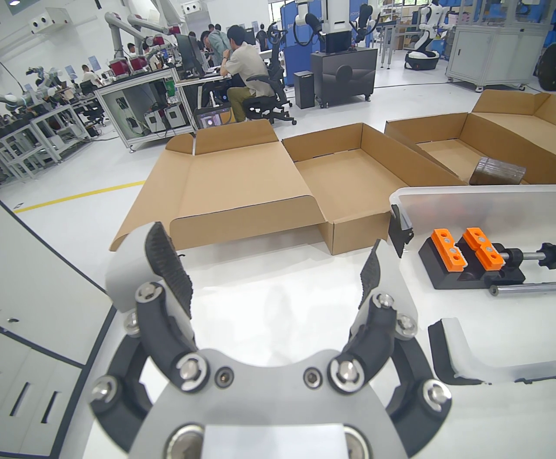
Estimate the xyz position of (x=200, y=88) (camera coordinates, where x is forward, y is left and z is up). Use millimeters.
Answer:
(2576, 877, 1813)

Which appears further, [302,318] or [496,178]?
[496,178]

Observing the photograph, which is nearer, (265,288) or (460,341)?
(460,341)

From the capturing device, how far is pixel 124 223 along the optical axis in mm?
272

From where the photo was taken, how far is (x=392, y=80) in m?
3.783

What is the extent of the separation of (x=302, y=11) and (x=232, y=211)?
386.8cm

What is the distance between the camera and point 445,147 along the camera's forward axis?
47.7 centimetres

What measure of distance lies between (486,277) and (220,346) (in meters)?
0.319

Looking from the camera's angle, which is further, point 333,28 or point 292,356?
point 333,28

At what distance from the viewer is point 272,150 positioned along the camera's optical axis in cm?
45.5

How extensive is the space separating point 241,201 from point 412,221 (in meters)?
0.241

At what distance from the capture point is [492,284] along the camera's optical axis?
0.230 meters

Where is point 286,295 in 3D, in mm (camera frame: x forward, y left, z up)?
(280, -24, -86)

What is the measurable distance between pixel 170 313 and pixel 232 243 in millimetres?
283

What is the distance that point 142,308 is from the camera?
7.7cm

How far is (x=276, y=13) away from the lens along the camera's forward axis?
447.2 cm

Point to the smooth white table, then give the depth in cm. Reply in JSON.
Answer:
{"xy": [283, 304], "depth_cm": 27.2}

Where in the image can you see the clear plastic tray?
(477,207)

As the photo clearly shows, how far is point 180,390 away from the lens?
0.058 metres
